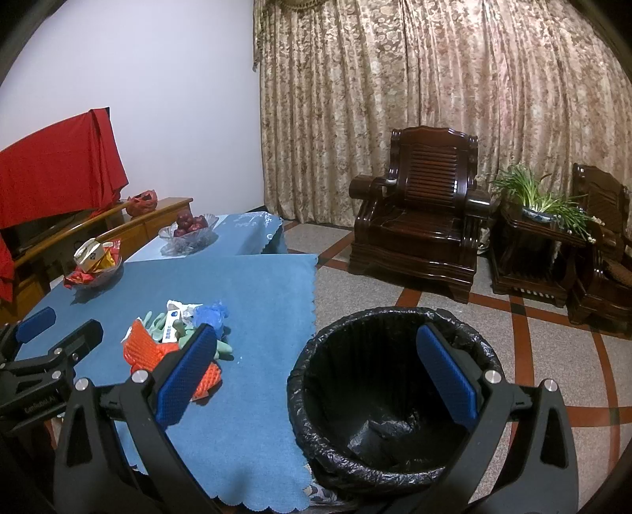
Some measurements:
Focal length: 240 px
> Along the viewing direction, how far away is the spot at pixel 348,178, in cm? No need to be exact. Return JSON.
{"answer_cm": 225}
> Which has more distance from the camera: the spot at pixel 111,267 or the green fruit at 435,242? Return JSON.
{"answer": null}
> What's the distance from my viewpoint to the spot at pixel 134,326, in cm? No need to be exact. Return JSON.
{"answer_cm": 29}
